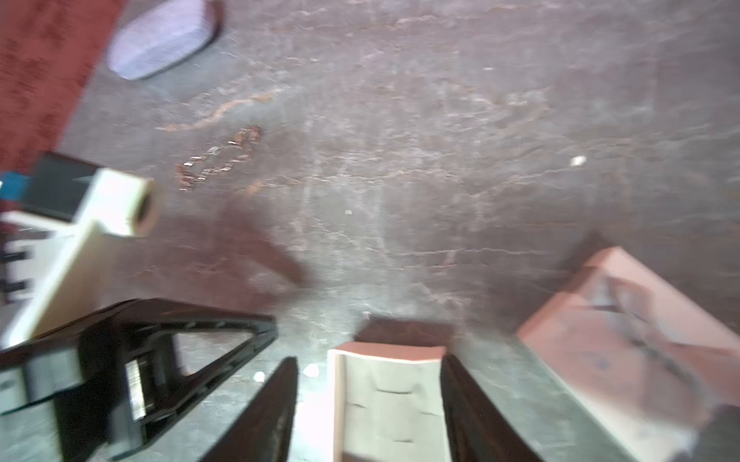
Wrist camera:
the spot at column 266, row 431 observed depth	0.068 m.
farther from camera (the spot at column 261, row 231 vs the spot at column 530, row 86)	The spot at column 261, row 231.
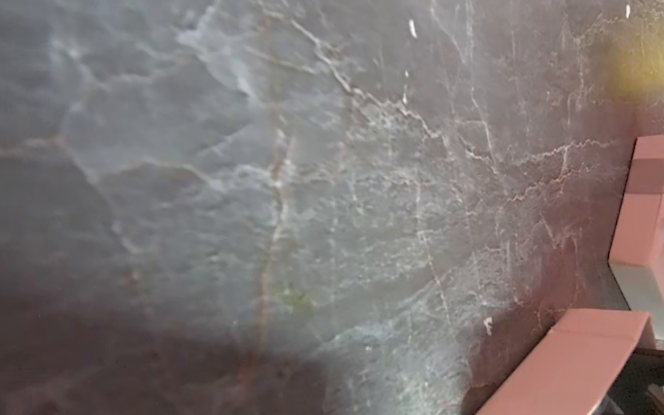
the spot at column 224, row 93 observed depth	0.091 m.
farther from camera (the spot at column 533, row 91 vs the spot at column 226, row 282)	The spot at column 533, row 91.
